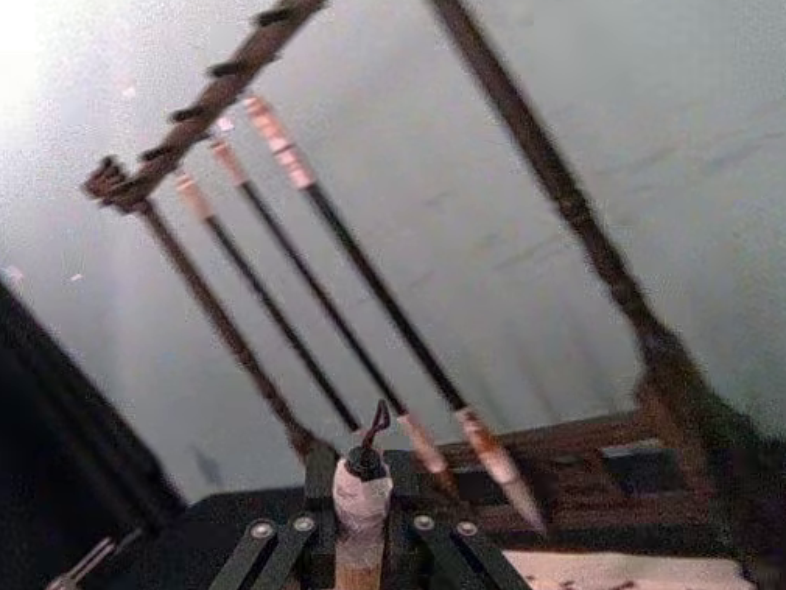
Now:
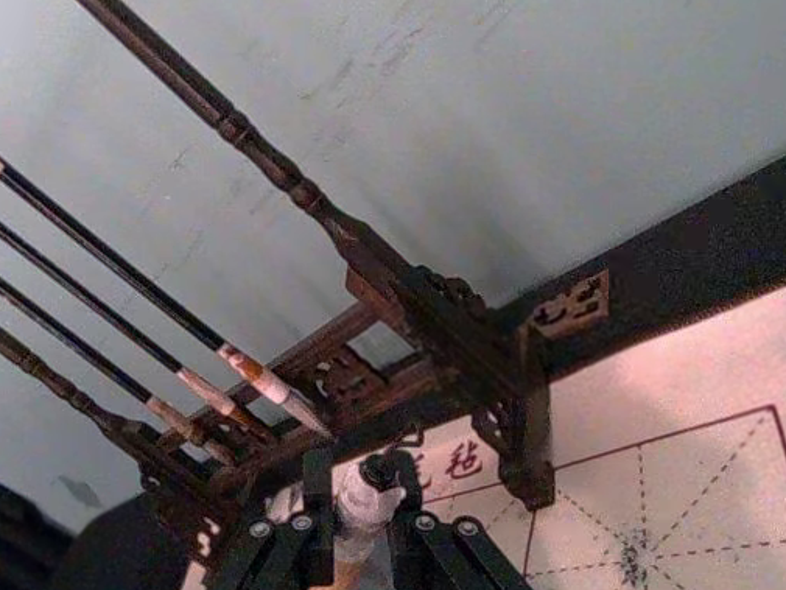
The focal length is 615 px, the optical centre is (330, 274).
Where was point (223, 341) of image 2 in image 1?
[464, 405]
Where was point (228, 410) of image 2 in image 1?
[437, 467]
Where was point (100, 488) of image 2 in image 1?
[227, 469]
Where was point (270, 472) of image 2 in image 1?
hidden
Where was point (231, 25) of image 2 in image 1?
[548, 85]
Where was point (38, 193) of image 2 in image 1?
[334, 213]
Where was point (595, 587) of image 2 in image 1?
out of view
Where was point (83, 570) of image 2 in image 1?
[194, 543]
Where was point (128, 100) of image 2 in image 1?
[407, 131]
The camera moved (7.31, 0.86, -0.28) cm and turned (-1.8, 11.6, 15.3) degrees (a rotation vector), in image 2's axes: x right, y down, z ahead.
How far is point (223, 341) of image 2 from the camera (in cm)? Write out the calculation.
Same point in image 1: (464, 405)
Lens distortion: small
With the camera's turn undone = (464, 405) rotated by (1.8, -11.6, -15.3) degrees = (365, 359)
Parallax in x = 365 − 223 = 142 px
Pixels from centre = 365 − 330 = 35 px
Depth = (focal length × move right − pixels from centre × move ahead) ÷ parallax = (615 × 7.31 − 35 × (-0.28)) ÷ 142 = (4495.65 − (-9.8)) ÷ 142 = 4505.45 ÷ 142 = 31.7 cm
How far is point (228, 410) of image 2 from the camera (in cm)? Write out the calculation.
Same point in image 1: (437, 467)
Lens distortion: small
With the camera's turn undone = (437, 467) rotated by (1.8, -11.6, -15.3) degrees = (355, 425)
Parallax in x = 355 − 228 = 127 px
Pixels from centre = 355 − 330 = 25 px
Depth = (focal length × move right − pixels from centre × move ahead) ÷ parallax = (615 × 7.31 − 25 × (-0.28)) ÷ 127 = (4495.65 − (-7)) ÷ 127 = 4502.65 ÷ 127 = 35.5 cm
